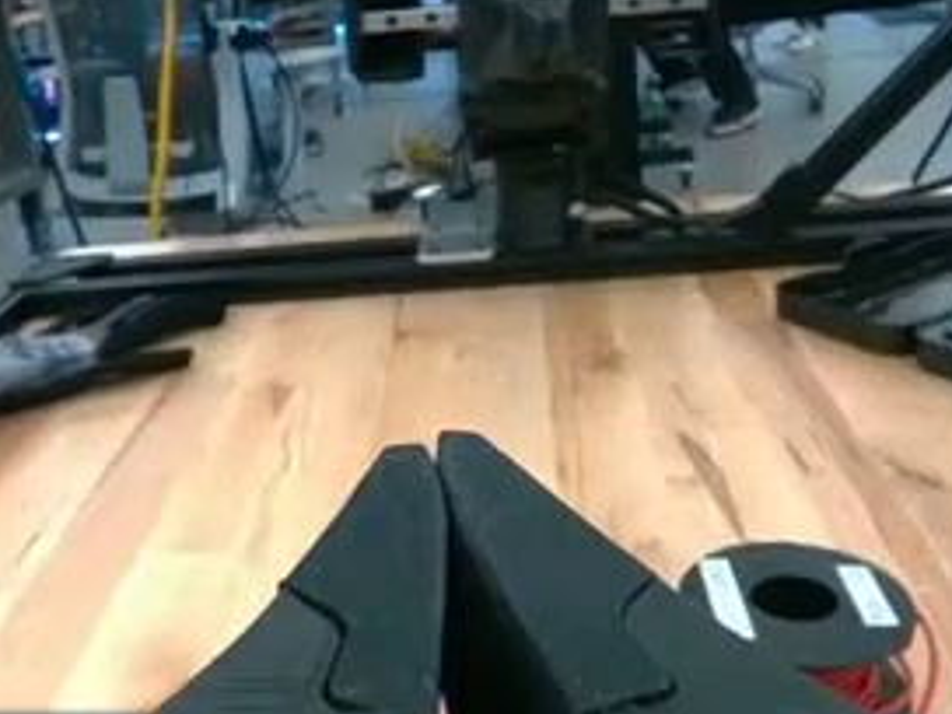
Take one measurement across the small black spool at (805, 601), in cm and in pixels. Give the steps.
True size ≈ 6.6 cm
Opposite edges: (715, 553), (904, 654)
Size in pixels = √((904 - 715)² + (654 - 553)²) = 214 px
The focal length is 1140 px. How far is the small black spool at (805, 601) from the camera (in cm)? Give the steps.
Distance = focal length × true size / size in pixels = 1140 × 6.6 / 214 = 35.2 cm
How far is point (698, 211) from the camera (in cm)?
85.5
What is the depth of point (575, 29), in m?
0.556
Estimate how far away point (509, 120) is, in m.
0.734
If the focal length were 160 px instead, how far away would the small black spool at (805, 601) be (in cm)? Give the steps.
Distance = focal length × true size / size in pixels = 160 × 6.6 / 214 = 4.9 cm
